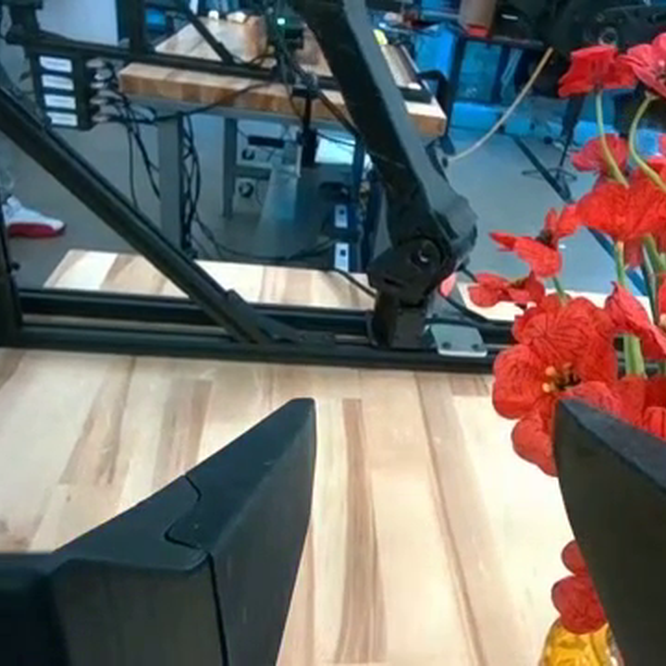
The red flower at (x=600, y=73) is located 189 millimetres from the end effector's fingertips.
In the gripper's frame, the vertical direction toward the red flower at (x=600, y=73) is up.
